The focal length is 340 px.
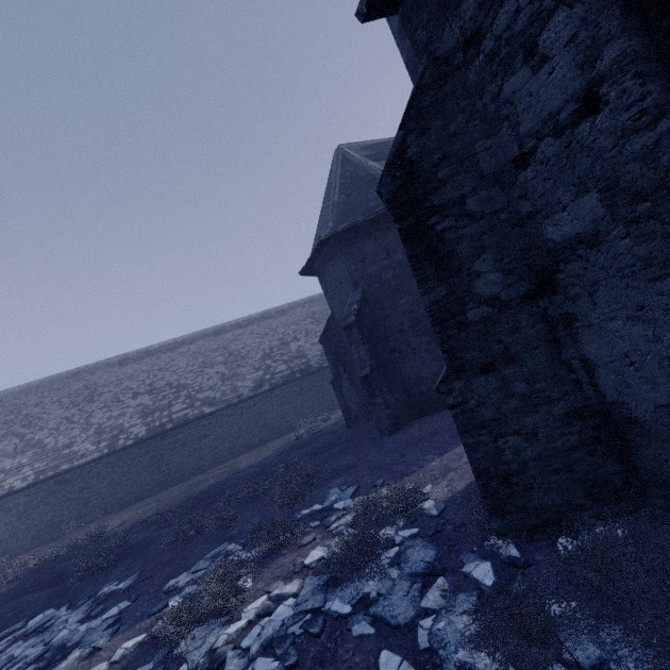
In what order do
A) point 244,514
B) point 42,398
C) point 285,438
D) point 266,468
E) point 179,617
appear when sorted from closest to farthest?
point 179,617, point 244,514, point 266,468, point 285,438, point 42,398

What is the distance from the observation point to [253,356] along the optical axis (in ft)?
78.7

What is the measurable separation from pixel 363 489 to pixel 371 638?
4.12 metres

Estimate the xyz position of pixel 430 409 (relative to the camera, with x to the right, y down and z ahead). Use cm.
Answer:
(335, 265, 1197)

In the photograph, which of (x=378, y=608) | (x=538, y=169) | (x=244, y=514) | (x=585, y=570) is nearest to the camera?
(x=585, y=570)

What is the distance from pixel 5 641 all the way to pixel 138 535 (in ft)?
14.0

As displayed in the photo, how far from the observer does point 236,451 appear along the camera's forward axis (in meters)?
20.1

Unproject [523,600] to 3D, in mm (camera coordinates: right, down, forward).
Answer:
(1803, 2537, 3230)

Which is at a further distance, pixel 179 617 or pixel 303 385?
pixel 303 385

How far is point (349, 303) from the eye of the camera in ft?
41.3

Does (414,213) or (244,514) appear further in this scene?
(244,514)

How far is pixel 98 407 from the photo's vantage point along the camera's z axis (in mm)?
20576

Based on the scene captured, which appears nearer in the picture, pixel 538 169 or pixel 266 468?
pixel 538 169

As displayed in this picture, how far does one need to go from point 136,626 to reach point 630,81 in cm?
985

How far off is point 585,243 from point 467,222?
4.24ft

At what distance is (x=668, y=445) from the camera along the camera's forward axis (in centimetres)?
349

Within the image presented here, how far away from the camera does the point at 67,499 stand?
674 inches

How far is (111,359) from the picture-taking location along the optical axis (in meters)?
24.4

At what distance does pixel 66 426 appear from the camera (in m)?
19.4

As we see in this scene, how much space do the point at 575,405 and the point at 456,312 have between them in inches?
70.0

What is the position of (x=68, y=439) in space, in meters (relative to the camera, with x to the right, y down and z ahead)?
(-14.63, 5.76, 18.69)

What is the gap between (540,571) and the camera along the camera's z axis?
3792 millimetres

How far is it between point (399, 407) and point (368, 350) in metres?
2.29
